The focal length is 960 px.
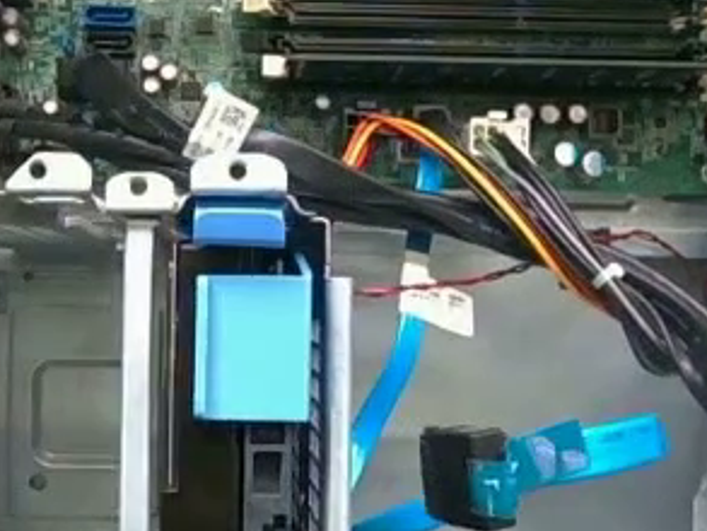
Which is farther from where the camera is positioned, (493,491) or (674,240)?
(674,240)

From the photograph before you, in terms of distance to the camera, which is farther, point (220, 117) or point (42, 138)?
point (42, 138)

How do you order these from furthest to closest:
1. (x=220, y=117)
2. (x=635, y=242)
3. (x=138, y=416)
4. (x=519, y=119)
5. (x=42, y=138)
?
(x=635, y=242)
(x=519, y=119)
(x=42, y=138)
(x=220, y=117)
(x=138, y=416)

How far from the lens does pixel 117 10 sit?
0.30 meters

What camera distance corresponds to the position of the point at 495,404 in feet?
1.12

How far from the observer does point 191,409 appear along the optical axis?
17.4cm

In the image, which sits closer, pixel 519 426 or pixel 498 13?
pixel 498 13

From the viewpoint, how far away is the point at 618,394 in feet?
1.14

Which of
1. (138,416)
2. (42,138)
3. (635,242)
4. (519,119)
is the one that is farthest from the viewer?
(635,242)

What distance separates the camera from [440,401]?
337mm

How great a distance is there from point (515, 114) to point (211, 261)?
0.548ft

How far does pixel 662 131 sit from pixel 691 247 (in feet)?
0.13

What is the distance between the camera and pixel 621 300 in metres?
0.27

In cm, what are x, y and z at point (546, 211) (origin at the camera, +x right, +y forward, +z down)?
(5.2, 27.2, -1.5)

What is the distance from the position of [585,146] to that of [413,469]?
0.401 ft

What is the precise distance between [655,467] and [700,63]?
0.451ft

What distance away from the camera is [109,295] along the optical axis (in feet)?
1.04

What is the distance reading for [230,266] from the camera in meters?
0.17

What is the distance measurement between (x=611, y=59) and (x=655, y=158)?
0.119 ft

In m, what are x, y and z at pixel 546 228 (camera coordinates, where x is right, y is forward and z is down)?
(0.052, 0.272, -0.010)

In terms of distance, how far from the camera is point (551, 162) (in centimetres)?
32.4

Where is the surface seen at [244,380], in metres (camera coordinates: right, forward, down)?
(-0.020, 0.170, 0.020)

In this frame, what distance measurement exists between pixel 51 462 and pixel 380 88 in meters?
0.17
